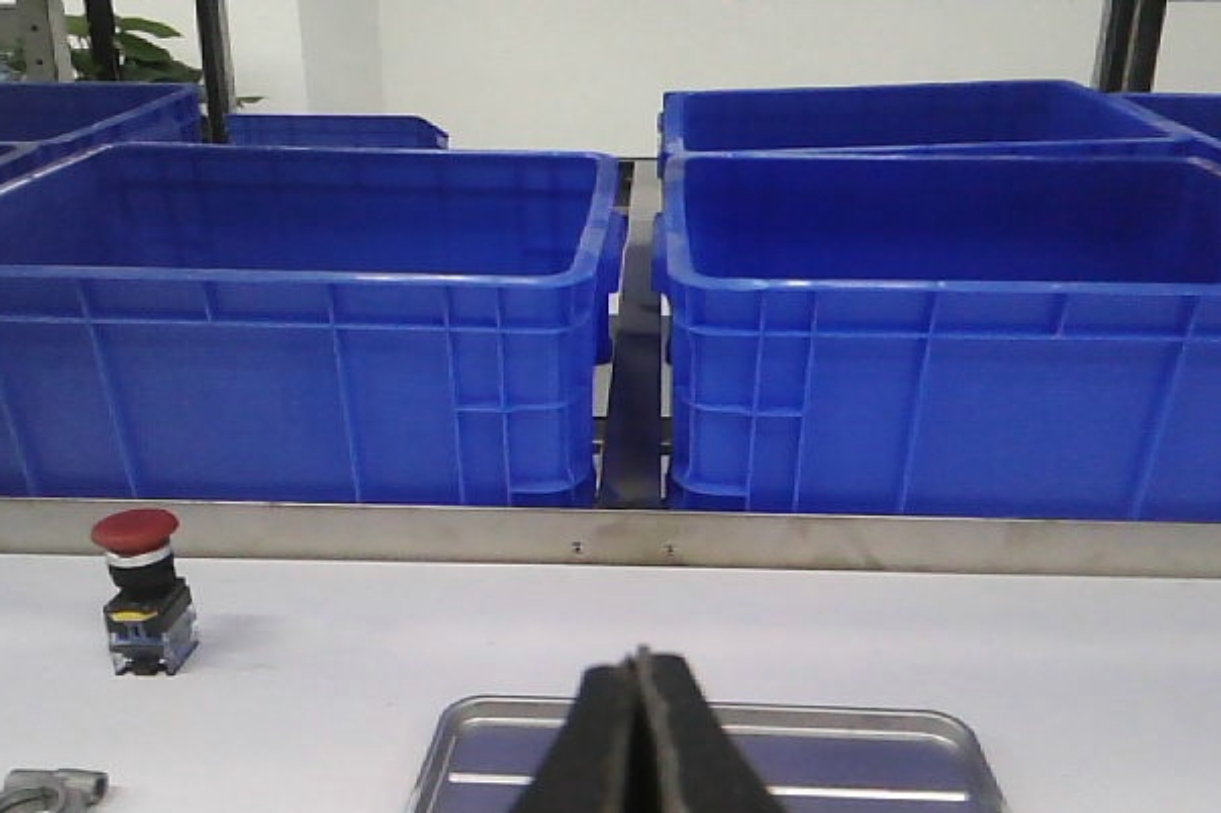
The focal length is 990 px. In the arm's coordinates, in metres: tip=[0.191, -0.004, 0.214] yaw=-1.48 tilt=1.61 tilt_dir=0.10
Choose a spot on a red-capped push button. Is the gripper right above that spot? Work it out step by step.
Red-capped push button: at (136, 530)
Where the gripper would land: below the picture
Error right in the picture ≈ -0.235 m
Error up in the picture ≈ 0.338 m
Picture right, in the arm's axes = (cos(yaw), sin(yaw)) = (cos(-1.48), sin(-1.48)) = (0.091, -0.996)
Picture up, in the arm's axes = (-sin(yaw), cos(yaw)) = (0.996, 0.091)
Move = error right × picture right + error up × picture up = -0.235 × (0.091, -0.996) + 0.338 × (0.996, 0.091) = (0.315, 0.265) m
New position = tip + move = (0.191, -0.004) + (0.315, 0.265) = (0.506, 0.261) m
Distance to move = √(0.315² + 0.265²) = 0.412 m
Lined up (within 0.02 m)? 0.412 ≥ 0.02, so no
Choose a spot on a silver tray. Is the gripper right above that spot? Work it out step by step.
Silver tray: at (892, 789)
Where the gripper would land: below the picture
Error right in the picture ≈ 0.108 m
Error up in the picture ≈ 0.253 m
Picture right, in the arm's axes = (cos(yaw), sin(yaw)) = (cos(-1.48), sin(-1.48)) = (0.091, -0.996)
Picture up, in the arm's axes = (-sin(yaw), cos(yaw)) = (0.996, 0.091)
Move = error right × picture right + error up × picture up = 0.108 × (0.091, -0.996) + 0.253 × (0.996, 0.091) = (0.262, -0.085) m
New position = tip + move = (0.191, -0.004) + (0.262, -0.085) = (0.453, -0.089) m
Distance to move = √(0.262² + (-0.085)²) = 0.275 m
Lined up (within 0.02 m)? 0.275 ≥ 0.02, so no
